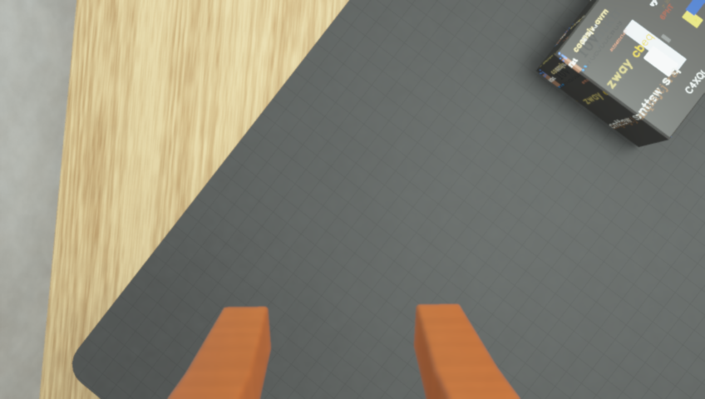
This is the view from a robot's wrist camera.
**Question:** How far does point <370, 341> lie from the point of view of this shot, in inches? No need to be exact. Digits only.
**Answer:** 9

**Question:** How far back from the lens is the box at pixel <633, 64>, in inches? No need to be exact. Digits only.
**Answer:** 8

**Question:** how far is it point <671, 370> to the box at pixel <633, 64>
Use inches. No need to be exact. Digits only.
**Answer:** 6

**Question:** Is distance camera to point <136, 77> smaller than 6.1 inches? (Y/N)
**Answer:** N

